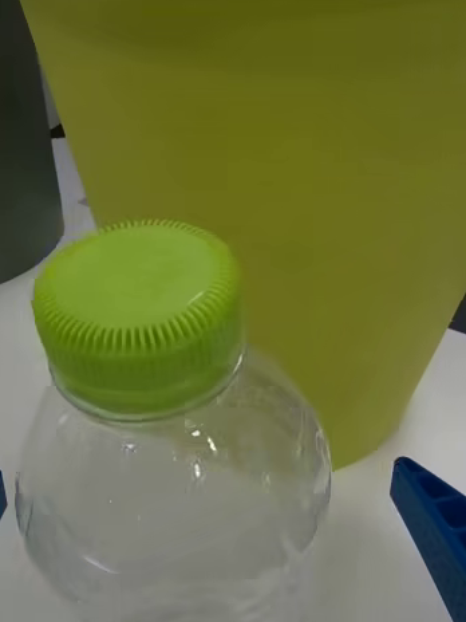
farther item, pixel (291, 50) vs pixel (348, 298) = Pixel (348, 298).
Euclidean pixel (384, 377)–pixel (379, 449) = 8cm.
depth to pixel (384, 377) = 23cm.
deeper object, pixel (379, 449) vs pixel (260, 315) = Pixel (379, 449).
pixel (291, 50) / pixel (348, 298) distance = 9cm.
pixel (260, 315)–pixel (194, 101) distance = 8cm.
